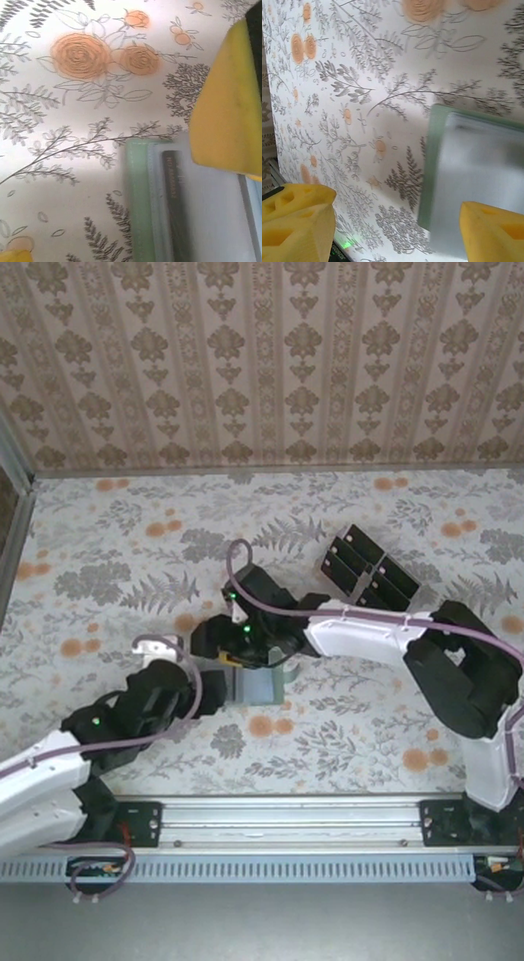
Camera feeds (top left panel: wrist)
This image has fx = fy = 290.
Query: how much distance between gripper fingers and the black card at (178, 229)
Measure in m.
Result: 0.068 m
